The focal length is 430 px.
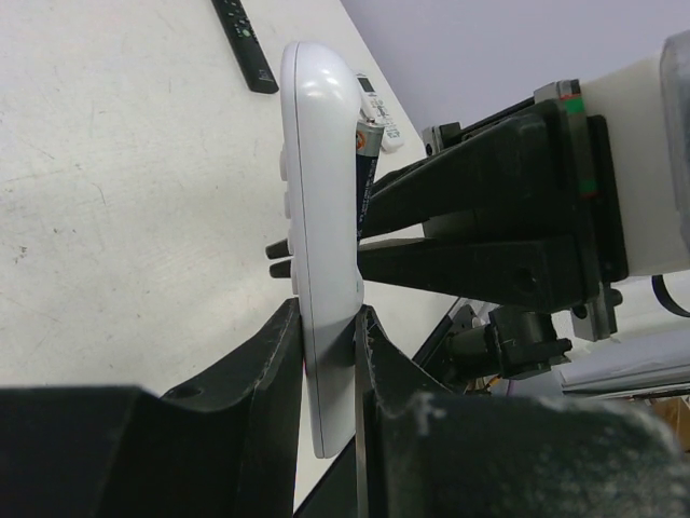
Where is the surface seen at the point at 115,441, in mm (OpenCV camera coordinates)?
(-17, 13, 32)

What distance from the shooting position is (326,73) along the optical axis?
0.339 ft

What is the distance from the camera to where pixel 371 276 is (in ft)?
0.552

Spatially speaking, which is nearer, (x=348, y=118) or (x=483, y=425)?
(x=483, y=425)

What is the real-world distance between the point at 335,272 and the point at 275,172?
0.361 m

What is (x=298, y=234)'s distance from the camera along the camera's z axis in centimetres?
11.6

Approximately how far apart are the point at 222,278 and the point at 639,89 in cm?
31.9

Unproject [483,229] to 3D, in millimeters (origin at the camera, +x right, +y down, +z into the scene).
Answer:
(53, -13, 161)

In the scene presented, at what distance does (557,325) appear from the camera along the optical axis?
17.46 inches

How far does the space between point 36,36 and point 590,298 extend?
1.373ft

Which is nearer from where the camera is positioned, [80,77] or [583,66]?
[80,77]

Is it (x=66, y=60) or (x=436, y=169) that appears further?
(x=66, y=60)

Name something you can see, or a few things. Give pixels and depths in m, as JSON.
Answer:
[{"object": "white remote control", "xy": [318, 162], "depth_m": 0.109}]

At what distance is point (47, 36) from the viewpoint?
0.335 m

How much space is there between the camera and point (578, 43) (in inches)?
23.59

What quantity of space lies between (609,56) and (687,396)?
0.598m

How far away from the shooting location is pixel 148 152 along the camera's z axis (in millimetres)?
360

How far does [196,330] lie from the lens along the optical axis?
0.332 meters
